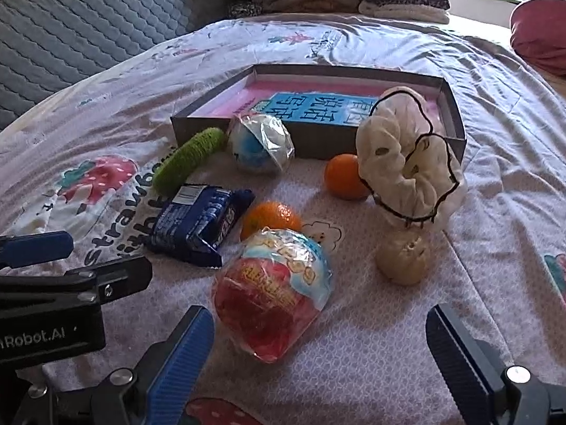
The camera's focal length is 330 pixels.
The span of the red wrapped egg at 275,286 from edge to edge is 49 mm.
